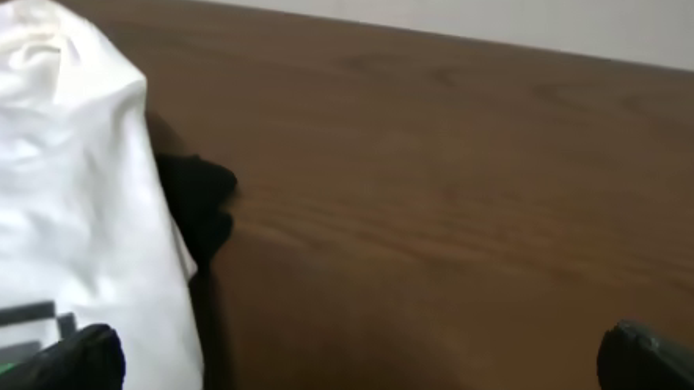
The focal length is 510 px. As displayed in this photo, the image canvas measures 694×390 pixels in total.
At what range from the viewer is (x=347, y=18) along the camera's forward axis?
57.8cm

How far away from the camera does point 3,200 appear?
0.665ft

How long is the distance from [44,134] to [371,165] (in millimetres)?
223

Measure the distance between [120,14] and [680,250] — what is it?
0.564 m

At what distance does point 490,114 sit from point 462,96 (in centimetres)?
3.4

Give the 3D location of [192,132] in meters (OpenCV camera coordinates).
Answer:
(-0.121, -0.049, 0.403)

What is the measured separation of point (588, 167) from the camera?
42.3 centimetres

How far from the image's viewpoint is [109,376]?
0.094 m

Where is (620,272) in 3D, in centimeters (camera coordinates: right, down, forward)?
(18.5, 5.2, 33.8)

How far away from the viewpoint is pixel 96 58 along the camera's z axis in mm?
281

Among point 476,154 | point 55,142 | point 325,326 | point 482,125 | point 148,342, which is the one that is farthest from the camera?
point 482,125

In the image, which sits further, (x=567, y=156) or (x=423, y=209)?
(x=567, y=156)

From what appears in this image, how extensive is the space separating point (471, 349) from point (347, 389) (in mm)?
73

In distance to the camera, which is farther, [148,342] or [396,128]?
[396,128]

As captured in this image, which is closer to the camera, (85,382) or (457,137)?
(85,382)

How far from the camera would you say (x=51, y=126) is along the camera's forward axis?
243 millimetres

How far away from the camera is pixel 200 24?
1.773ft

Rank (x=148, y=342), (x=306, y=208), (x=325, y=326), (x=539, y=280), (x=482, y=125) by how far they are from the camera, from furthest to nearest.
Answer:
1. (x=482, y=125)
2. (x=306, y=208)
3. (x=539, y=280)
4. (x=325, y=326)
5. (x=148, y=342)

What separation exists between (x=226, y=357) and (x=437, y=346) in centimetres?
11.3

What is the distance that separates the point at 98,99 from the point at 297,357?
170mm

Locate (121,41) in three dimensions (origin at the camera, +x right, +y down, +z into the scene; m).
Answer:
(-0.220, -0.150, 0.496)

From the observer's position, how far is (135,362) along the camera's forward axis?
0.193 meters

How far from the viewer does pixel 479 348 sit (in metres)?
0.286
